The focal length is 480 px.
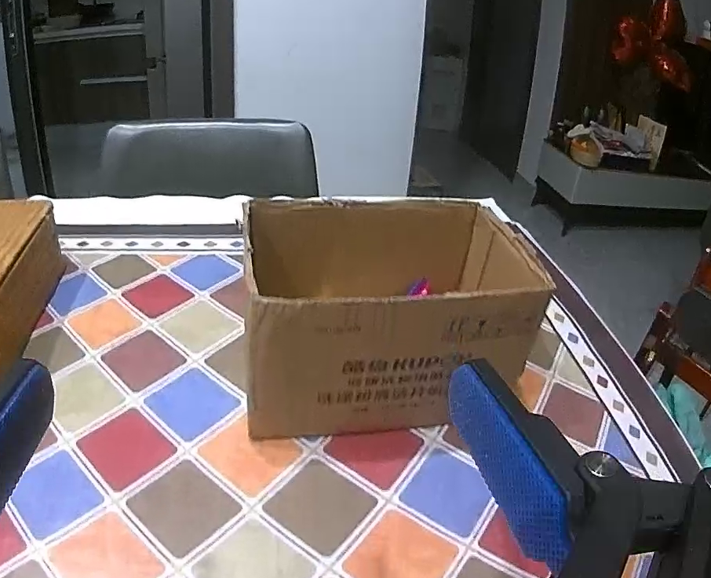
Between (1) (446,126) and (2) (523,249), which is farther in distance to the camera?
(1) (446,126)

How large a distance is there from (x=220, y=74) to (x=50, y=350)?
44.85 inches

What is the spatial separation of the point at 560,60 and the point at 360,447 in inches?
99.06

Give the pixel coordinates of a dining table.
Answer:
(179,477)

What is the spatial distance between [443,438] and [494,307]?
139 mm

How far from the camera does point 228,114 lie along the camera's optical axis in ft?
4.534

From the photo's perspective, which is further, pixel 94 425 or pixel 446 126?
pixel 446 126

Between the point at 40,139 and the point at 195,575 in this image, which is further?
the point at 40,139

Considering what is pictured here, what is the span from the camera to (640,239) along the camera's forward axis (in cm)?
249.4

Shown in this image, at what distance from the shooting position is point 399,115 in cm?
149.4

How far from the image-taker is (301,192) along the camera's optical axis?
79.3cm

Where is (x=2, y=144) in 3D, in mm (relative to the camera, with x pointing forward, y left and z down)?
(722, 676, -270)

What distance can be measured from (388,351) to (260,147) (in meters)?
0.538

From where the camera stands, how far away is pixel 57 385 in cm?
39.0

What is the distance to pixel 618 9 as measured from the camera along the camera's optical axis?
6.735 feet

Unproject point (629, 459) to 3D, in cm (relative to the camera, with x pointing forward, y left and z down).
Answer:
(40.0, -27.6, 17.1)

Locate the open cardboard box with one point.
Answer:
(391, 360)

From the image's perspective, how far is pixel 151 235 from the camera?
63.3 cm

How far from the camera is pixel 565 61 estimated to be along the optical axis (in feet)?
7.281
